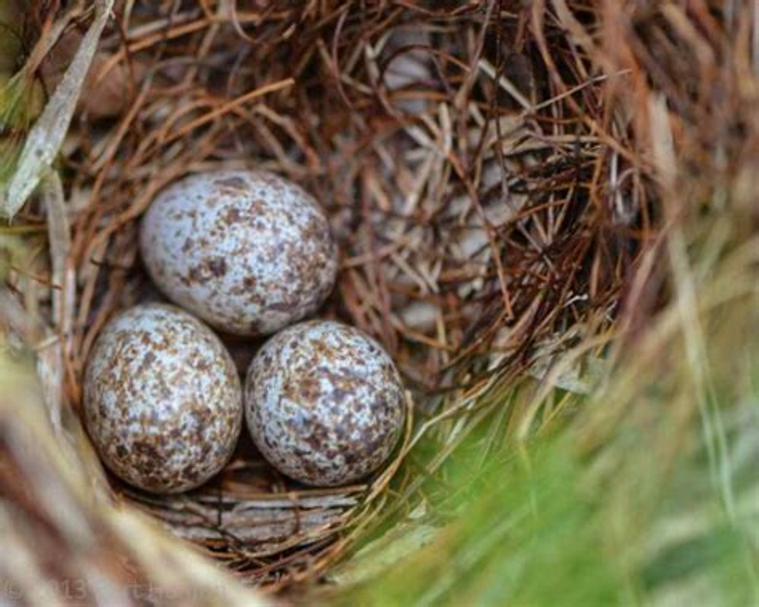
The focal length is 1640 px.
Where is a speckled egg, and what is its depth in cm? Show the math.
Pixel: (240, 250)
Endpoints: (143, 221), (335, 276)
Span in the image = √((335 - 143)² + (276 - 221)²) = 200 px
True span ≈ 1.9 cm
Distance from the camera = focal length · true span / span in the image = 1640 · 1.9 / 200 = 15.6 cm
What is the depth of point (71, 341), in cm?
15.8
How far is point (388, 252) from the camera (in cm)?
16.7
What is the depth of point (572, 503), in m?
0.127
